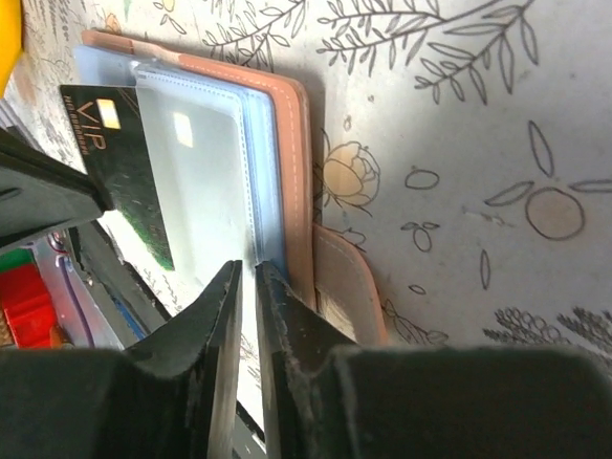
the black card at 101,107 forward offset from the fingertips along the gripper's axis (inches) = 2.3
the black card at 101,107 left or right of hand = left
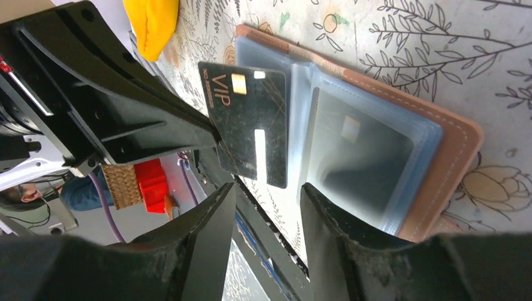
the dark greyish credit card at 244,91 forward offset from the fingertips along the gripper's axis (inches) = 1.7
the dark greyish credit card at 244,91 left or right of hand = left
